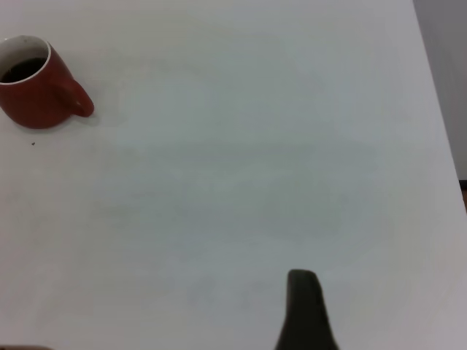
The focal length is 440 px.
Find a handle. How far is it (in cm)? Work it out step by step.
Pixel: (71, 92)
Opposite edges: (60, 78), (88, 116)
Size in pixels = sqrt((88 - 60)**2 + (116 - 78)**2) = 47 px
Actual size ~ 5.8 cm
Depth = focal length * actual size / size in pixels = 440 * 5.8 / 47 = 54.3 cm
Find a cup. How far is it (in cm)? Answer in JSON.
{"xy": [46, 95], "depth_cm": 53.5}
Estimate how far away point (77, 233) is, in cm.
50.9
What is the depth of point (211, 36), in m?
0.661
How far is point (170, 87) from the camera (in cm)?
61.3
